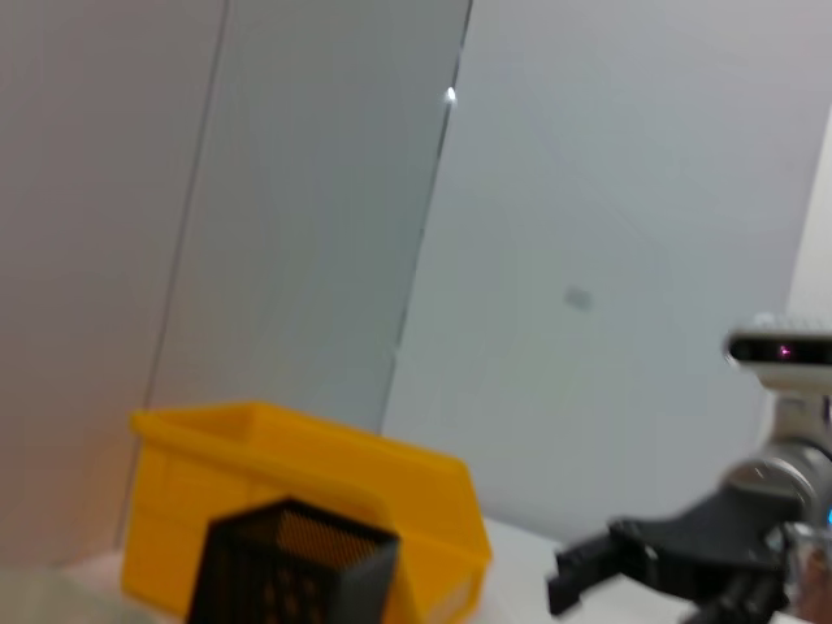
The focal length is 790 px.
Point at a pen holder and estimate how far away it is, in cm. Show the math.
Pixel: (285, 567)
Edge pixels: (200, 561), (395, 561)
Span in the image = 395 - 200 = 195 px
Real span ~ 9.4 cm
Depth = focal length * real span / span in the image = 790 * 9.4 / 195 = 38.1 cm
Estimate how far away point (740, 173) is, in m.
0.82
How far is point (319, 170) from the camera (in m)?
0.71
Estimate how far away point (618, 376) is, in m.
0.85
